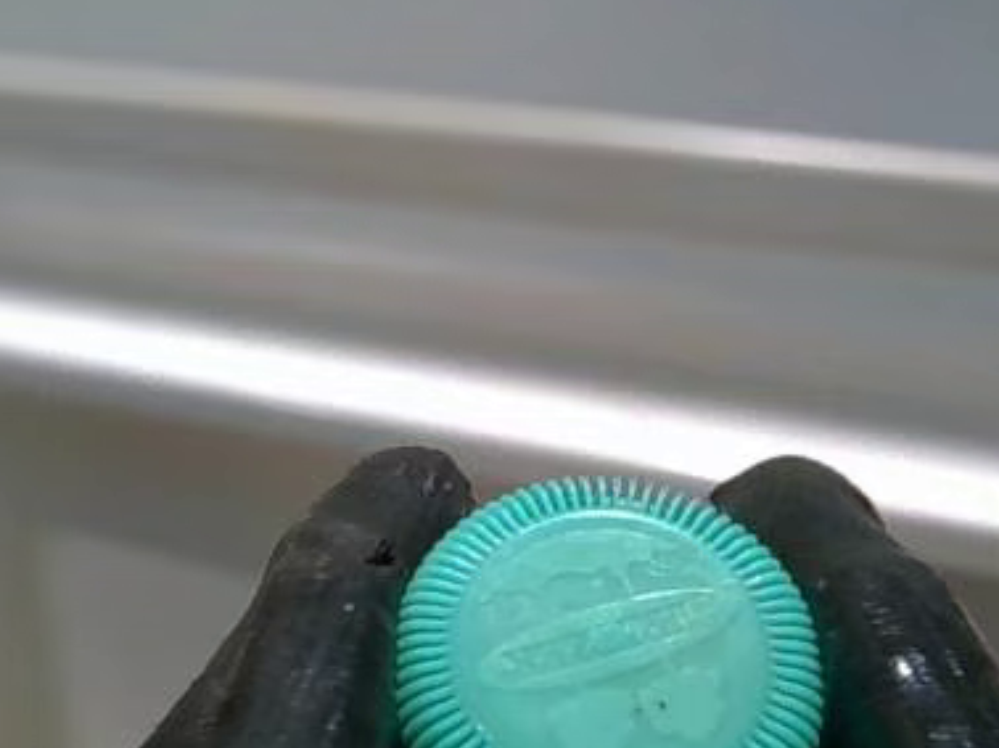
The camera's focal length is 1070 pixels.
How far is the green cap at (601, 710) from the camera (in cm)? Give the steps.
Real size ≈ 2.8 cm
Endpoints: (400, 710), (820, 710)
Size in pixels = 820 - 400 = 420 px
Distance from the camera = focal length × real size / size in pixels = 1070 × 2.8 / 420 = 7.1 cm
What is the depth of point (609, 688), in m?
0.070
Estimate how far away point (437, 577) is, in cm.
7.7
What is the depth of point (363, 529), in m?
0.081
